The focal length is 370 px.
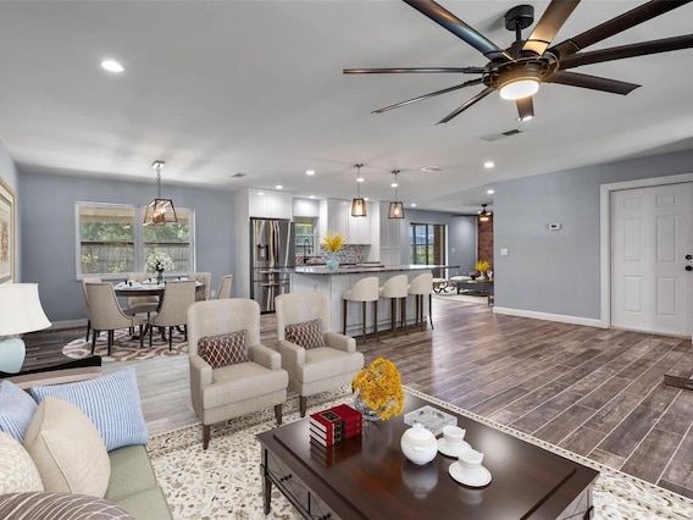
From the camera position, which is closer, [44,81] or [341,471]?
[341,471]

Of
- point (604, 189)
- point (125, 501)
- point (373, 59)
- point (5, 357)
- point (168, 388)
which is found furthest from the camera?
point (604, 189)

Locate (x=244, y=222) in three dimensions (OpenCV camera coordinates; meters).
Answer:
(-2.13, -0.77, 7.77)

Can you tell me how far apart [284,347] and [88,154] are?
4104mm

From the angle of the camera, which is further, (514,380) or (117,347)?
(117,347)

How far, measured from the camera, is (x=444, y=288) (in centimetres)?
1156

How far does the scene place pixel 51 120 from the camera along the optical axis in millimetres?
3712

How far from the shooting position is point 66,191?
645cm

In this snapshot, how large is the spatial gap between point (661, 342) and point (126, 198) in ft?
29.2

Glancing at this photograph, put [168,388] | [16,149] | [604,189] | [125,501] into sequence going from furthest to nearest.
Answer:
[604,189]
[16,149]
[168,388]
[125,501]

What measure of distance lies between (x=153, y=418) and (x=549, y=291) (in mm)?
6319

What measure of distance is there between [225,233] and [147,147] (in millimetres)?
3552

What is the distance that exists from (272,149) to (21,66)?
102 inches

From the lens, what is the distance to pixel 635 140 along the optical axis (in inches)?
188

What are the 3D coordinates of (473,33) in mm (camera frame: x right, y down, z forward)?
(572, -1017, 1690)

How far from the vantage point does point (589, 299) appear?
6124 mm

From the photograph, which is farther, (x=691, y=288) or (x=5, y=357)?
(x=691, y=288)

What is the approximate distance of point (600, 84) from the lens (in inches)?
86.5

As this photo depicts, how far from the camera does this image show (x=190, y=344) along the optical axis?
110 inches

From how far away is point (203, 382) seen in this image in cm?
248

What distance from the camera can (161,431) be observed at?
2.75 meters

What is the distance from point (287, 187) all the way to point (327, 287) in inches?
122

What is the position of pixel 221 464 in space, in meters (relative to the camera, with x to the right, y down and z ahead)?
(-0.78, 1.27, 2.31)
